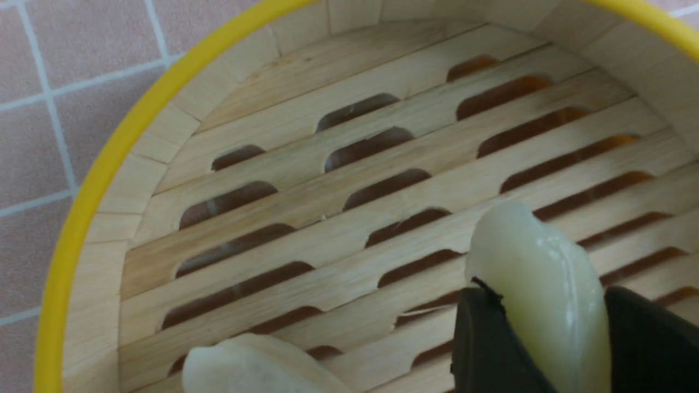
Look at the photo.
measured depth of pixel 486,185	19.3 centimetres.
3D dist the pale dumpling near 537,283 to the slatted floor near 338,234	9.6 centimetres.
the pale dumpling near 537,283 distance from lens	10.5 centimetres.
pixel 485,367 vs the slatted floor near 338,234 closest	Pixel 485,367.
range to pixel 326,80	19.7 centimetres.
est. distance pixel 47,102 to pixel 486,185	17.9 centimetres.
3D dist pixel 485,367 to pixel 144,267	14.3 centimetres.
